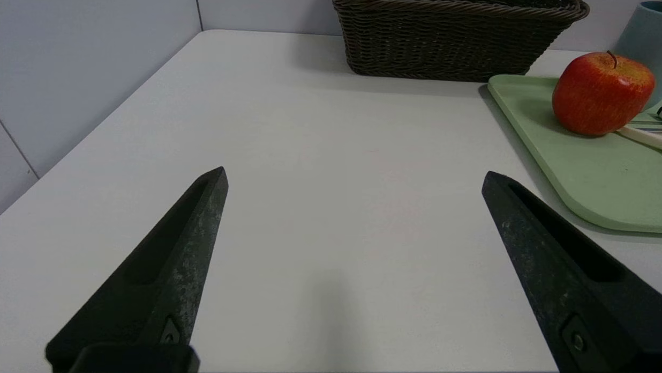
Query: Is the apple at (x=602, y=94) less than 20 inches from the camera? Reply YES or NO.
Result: YES
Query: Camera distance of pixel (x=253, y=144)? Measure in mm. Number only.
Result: 324
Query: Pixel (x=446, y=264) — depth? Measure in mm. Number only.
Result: 225
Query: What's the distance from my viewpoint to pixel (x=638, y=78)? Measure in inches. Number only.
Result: 12.4
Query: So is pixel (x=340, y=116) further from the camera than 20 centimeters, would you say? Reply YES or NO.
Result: YES
